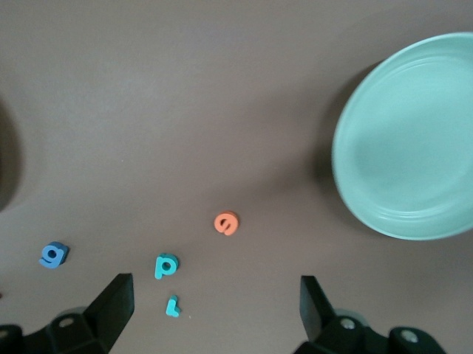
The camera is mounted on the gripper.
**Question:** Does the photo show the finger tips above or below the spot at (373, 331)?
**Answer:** above

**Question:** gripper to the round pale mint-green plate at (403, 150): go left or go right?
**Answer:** right

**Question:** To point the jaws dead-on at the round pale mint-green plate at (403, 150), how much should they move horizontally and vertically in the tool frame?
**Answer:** right: 18.3 cm and up: 7.2 cm

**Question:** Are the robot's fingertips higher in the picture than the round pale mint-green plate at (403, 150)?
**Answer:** no

